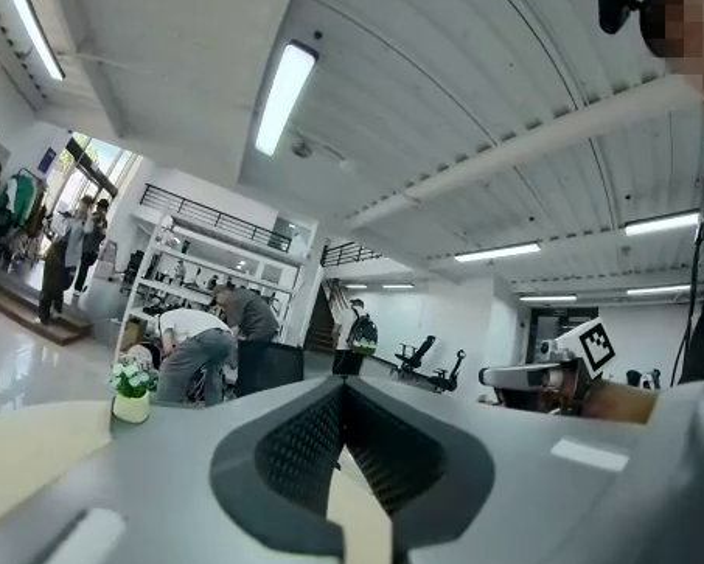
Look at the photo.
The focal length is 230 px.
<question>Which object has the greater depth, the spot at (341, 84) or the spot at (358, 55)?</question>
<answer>the spot at (341, 84)</answer>
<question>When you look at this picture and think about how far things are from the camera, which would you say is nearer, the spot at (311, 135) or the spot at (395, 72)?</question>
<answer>the spot at (395, 72)</answer>
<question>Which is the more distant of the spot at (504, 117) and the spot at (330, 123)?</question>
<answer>the spot at (330, 123)</answer>
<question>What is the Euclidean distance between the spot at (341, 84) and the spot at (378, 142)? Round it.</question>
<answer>2 feet</answer>
